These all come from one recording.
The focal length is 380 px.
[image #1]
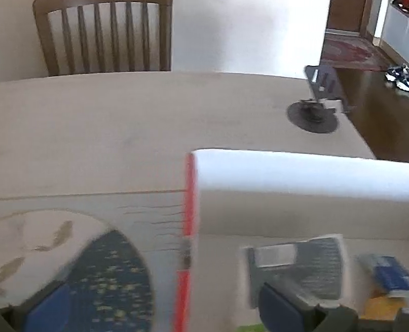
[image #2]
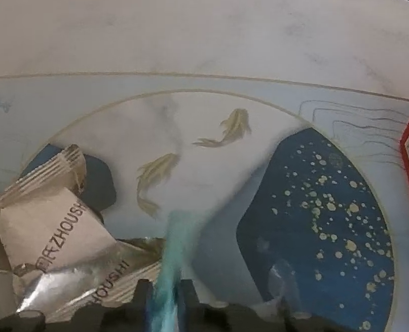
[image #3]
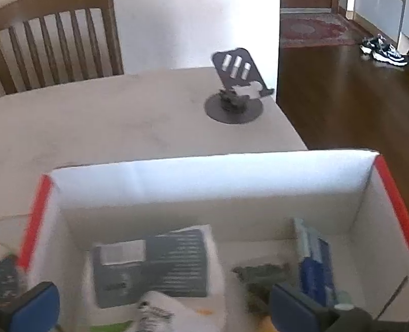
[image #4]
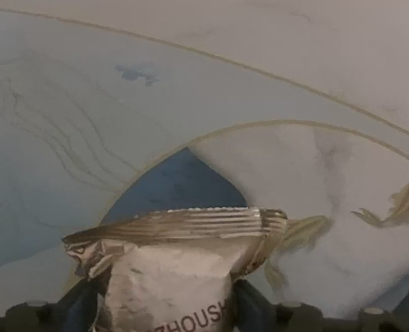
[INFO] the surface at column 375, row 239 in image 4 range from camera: 7.6 inches
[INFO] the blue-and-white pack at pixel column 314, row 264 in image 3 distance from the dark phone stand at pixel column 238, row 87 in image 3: 10.4 inches
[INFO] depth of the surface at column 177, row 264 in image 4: 4.9 inches
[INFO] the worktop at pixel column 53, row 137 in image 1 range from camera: 20.2 inches
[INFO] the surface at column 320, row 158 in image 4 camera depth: 8.7 inches
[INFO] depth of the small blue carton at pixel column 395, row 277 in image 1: 12.4 inches
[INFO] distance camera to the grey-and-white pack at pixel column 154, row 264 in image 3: 11.2 inches
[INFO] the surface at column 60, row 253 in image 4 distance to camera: 7.3 inches
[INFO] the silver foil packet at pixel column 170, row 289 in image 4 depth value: 4.7 inches
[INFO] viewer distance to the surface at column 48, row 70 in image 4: 10.6 inches
